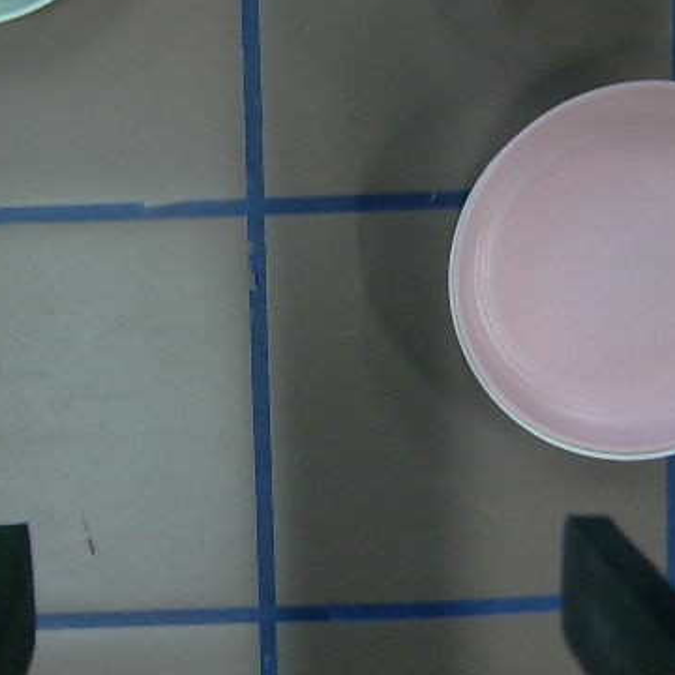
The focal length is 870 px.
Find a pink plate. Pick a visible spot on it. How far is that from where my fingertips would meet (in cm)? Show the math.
Where the fingertips would meet: at (291, 540), depth ≈ 16.0 cm
Pink plate: at (634, 270), depth ≈ 49.5 cm
Ahead = object depth - fingertip depth = 49.5 - 16.0 = 33.5 cm
Right of the fingertips ≈ 22.1 cm
Down from the fingertips ≈ -3.3 cm
Distance = √(ahead² + right² + down²) = √(33.5² + 22.1² + (-3.3)²) = 40.3 cm
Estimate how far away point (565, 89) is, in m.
0.49
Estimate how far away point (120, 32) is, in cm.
49.4
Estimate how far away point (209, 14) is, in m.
0.49
